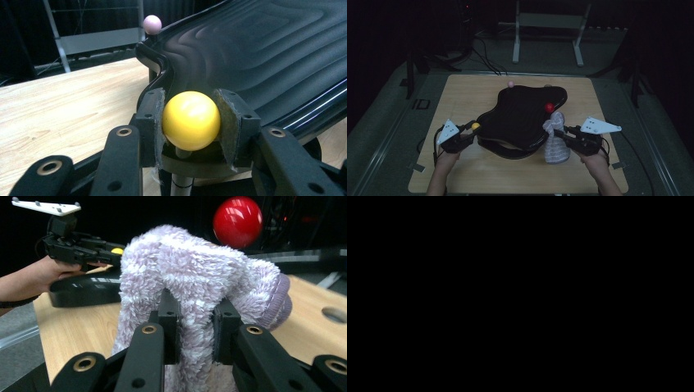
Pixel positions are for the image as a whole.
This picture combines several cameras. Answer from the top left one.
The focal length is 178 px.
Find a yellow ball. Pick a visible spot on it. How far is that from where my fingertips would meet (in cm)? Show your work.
Where the fingertips would meet: at (189, 108), depth ≈ 11.2 cm
Yellow ball: at (191, 120), depth ≈ 8.3 cm
Ahead = object depth - fingertip depth = 8.3 - 11.2 = -2.9 cm
Right of the fingertips ≈ -0.2 cm
Down from the fingertips ≈ 0.4 cm
Straight-line distance = sqrt(ahead^2 + right^2 + down^2) = sqrt((-2.9)^2 + (-0.2)^2 + 0.4^2) = 2.9 cm
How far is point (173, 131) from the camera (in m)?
0.08
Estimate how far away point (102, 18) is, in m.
1.78
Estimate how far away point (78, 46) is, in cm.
151.3
